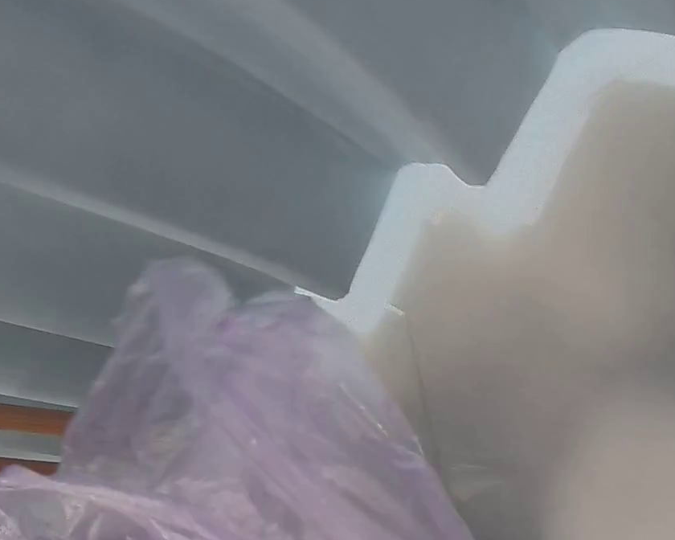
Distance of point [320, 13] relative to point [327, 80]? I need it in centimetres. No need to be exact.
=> 7 centimetres.
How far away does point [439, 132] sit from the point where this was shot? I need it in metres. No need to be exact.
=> 0.31 metres.
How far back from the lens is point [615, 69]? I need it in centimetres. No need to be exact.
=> 32 centimetres.
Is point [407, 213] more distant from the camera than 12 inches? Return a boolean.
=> True
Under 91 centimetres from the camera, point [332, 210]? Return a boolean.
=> True
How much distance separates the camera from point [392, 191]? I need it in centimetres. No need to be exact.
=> 46 centimetres.
